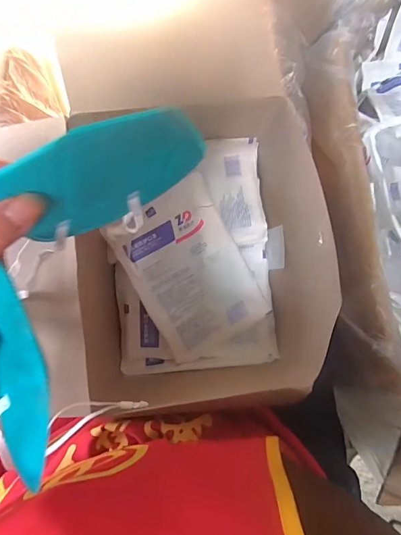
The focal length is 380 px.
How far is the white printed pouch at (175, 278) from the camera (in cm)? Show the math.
Edge pixels: (153, 199), (232, 336)
True size ≈ 18.2 cm
Apparent size = sqrt((232 - 153)^2 + (336 - 199)^2) = 158 px
Distance = focal length * true size / apparent size = 380 * 18.2 / 158 = 43.8 cm
